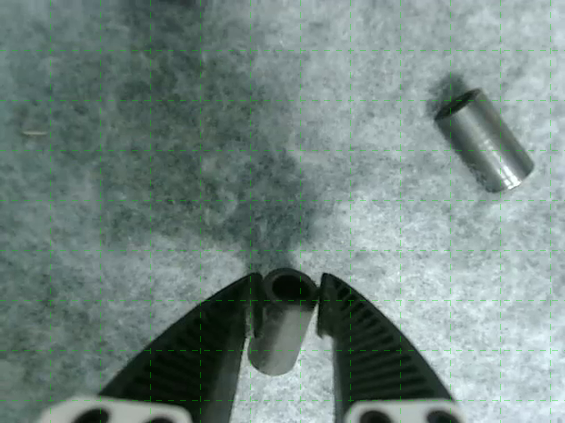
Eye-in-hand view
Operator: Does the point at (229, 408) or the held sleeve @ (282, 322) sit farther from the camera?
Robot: the held sleeve @ (282, 322)
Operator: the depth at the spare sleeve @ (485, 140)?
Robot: 0.135 m
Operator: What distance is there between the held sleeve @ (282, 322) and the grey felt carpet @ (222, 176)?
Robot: 0.053 m
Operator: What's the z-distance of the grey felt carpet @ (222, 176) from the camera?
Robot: 0.136 m
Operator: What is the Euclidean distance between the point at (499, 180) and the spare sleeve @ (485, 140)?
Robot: 0.015 m
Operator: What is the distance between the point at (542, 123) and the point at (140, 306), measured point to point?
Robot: 0.162 m
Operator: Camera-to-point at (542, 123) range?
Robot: 0.152 m
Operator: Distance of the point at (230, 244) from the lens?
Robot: 0.138 m
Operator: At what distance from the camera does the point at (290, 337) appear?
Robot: 0.123 m
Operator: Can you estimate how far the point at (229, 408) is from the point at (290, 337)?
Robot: 0.030 m
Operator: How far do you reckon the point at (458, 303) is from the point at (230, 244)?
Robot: 0.088 m
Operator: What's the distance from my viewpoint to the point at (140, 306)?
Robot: 0.136 m
